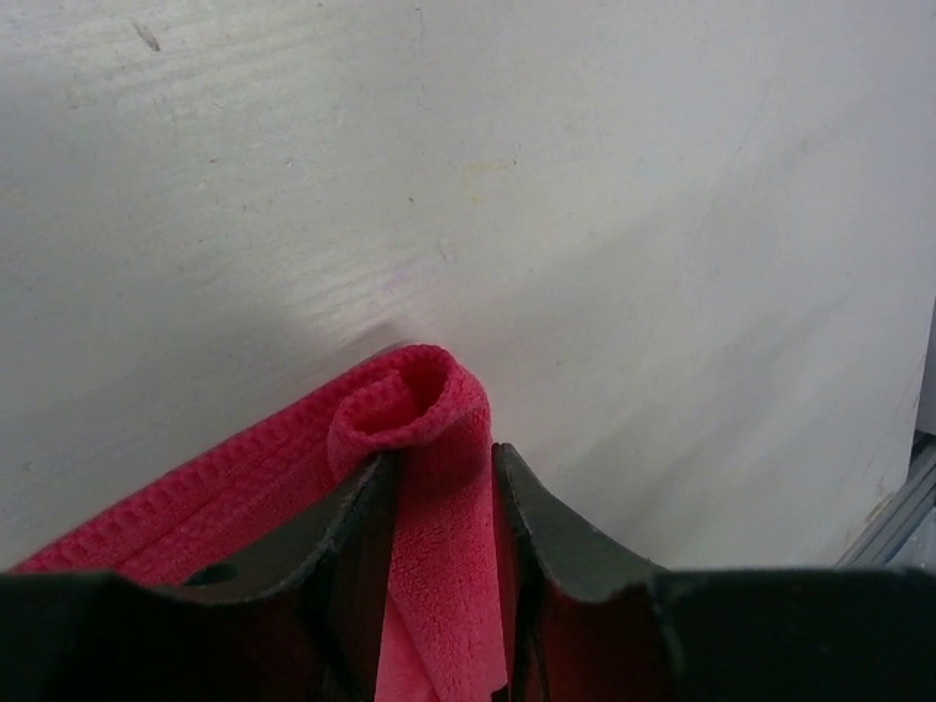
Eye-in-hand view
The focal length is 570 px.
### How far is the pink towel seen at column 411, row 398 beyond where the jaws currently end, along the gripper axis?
The pink towel seen at column 411, row 398 is 1.4 centimeters ahead.

